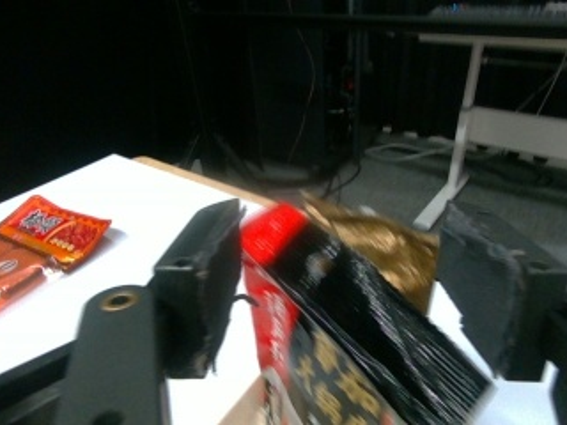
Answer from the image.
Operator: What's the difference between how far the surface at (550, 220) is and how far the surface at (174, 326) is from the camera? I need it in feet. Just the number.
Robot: 4.7
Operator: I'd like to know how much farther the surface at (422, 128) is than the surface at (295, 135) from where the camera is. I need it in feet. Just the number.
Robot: 1.6
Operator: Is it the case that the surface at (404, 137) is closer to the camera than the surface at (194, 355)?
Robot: no
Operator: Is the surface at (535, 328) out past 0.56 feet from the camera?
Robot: no
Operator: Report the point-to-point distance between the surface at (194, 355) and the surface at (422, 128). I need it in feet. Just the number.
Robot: 7.7
